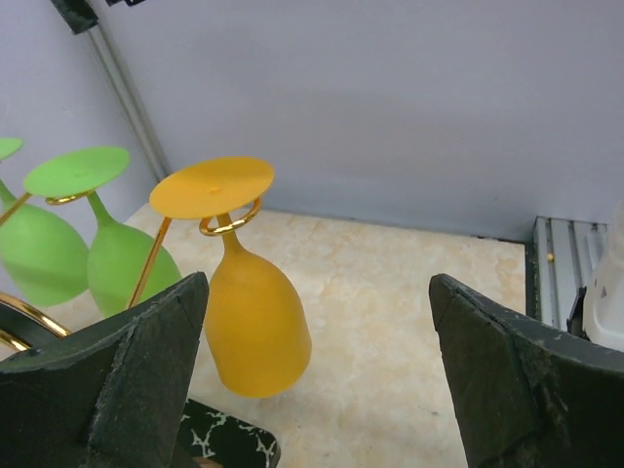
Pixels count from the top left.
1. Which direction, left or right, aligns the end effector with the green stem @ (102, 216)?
left
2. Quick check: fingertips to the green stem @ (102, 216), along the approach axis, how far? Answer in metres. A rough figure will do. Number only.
0.13
